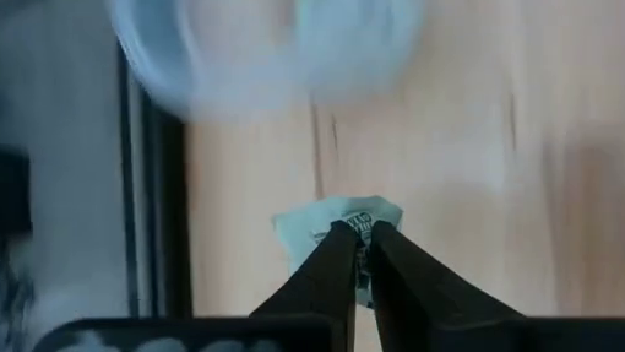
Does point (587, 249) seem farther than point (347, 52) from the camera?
No

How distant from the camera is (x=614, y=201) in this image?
13.0 centimetres

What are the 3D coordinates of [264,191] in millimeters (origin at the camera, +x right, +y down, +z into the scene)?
(-26, 9, 214)

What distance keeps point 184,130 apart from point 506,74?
0.601ft

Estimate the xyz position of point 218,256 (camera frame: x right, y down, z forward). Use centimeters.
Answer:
(-5.4, 4.7, 23.3)

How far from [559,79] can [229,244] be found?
0.588 ft

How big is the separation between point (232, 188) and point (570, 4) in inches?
7.02

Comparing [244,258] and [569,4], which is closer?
[569,4]

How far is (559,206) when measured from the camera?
0.139 metres

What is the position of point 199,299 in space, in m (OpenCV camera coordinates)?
(-0.068, 0.075, 0.243)

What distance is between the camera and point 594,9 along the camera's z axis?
0.132 metres

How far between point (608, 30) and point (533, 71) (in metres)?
0.026

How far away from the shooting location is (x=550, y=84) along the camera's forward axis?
0.460 feet

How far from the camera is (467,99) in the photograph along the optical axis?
0.514 ft

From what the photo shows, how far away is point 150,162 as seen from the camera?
0.240 m

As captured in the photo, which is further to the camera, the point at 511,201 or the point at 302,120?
the point at 302,120

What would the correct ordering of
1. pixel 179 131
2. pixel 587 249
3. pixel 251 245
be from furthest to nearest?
pixel 179 131
pixel 251 245
pixel 587 249

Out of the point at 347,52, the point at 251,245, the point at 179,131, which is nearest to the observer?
the point at 347,52

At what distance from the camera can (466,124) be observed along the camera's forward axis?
0.157m

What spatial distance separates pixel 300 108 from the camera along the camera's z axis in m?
0.201

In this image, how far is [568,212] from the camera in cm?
13.8

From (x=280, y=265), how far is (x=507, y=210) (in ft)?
0.378

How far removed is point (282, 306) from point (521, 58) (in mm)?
134
